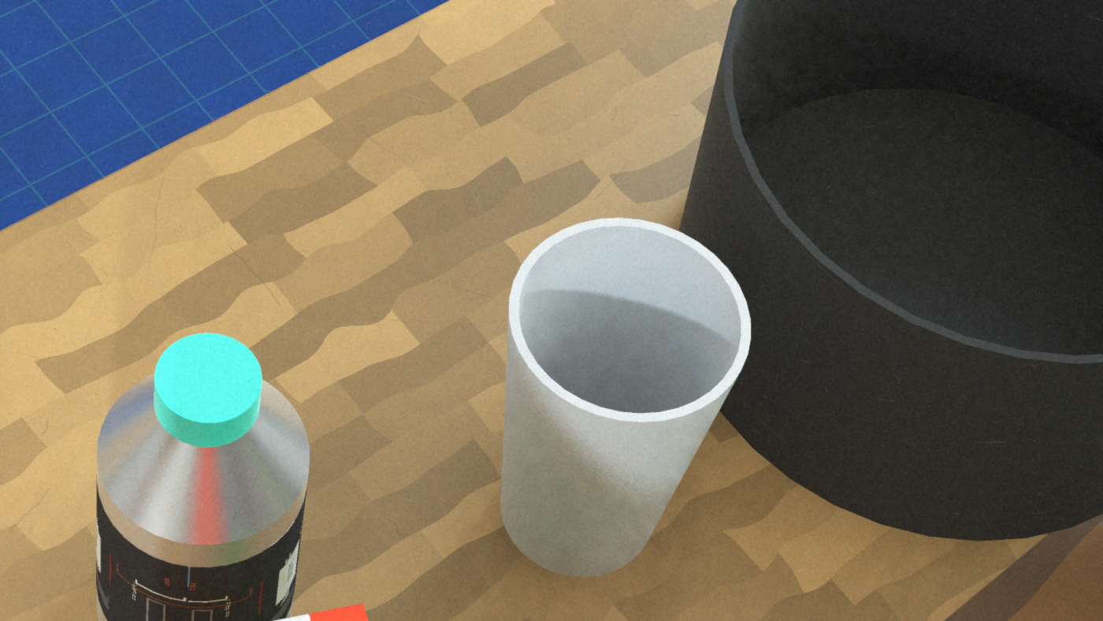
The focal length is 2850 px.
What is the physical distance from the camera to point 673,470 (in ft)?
2.874

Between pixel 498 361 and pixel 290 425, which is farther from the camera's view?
pixel 498 361

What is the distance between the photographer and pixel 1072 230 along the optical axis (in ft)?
3.395

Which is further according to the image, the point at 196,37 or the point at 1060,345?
the point at 196,37

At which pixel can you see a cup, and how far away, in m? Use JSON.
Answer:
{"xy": [618, 352], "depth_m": 0.918}

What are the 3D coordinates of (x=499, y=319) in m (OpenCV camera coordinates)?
(-0.018, 0.003, 0.985)

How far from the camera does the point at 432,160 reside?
1020 mm

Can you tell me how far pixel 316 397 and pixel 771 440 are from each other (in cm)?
15.4

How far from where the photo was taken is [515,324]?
2.776ft

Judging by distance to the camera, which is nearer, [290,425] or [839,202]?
[290,425]

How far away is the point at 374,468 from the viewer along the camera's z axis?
945mm

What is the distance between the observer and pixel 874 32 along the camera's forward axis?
1031mm

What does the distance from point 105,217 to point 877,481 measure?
0.281 m

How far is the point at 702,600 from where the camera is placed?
93.4 centimetres

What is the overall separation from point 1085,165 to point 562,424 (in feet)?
0.973

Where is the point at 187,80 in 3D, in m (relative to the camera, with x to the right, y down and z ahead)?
(-0.274, -0.173, 2.139)

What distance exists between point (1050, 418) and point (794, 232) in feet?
0.331

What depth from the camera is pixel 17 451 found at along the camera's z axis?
93.1 centimetres
